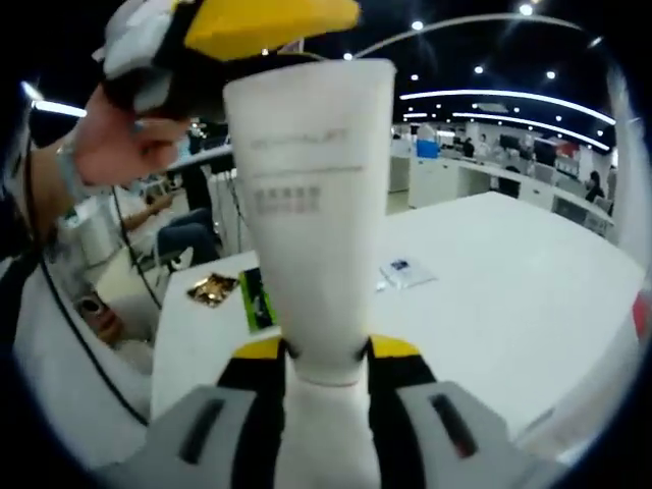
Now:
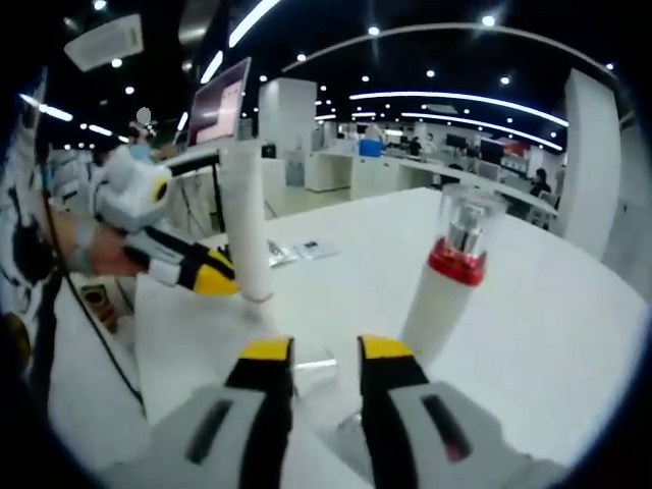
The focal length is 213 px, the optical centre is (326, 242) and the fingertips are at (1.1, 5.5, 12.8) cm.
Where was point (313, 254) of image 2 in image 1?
[407, 280]
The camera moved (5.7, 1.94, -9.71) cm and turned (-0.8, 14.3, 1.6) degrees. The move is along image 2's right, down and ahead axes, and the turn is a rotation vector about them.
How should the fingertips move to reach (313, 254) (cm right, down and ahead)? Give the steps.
Match in image 1: (407, 280)
Lens distortion: too large to triangulate
Depth ≈ 36.0 cm
Right of the camera = (x - centre x) · depth / focal length = (313 - 326) · 36.0 / 213 = -2.2 cm
Down from the camera = (y - centre y) · depth / focal length = (254 - 242) · 36.0 / 213 = 2.0 cm
From the fingertips = (right, down, depth) - fingertips = (-2.2, 2.0, 36.0) - (1.1, 5.5, 12.8) = (-3.3, -3.5, 23.2) cm
Is that point where the fingertips would close? no
